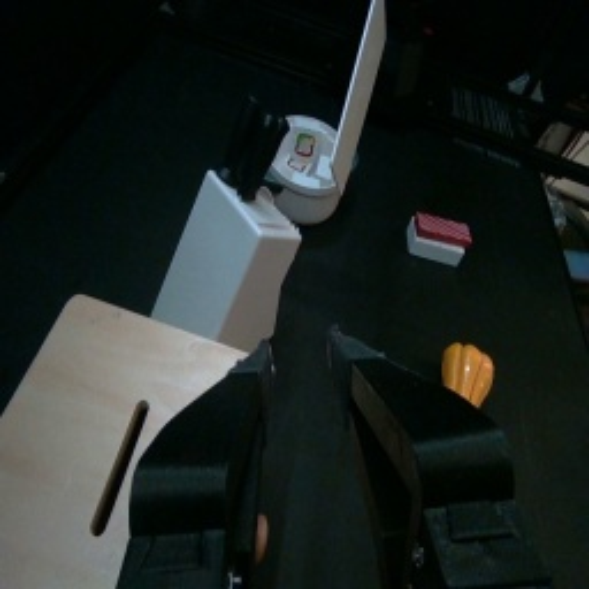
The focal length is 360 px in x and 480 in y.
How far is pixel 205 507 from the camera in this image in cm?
6.9

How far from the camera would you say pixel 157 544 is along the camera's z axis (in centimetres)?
6.9

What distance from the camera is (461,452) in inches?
2.84
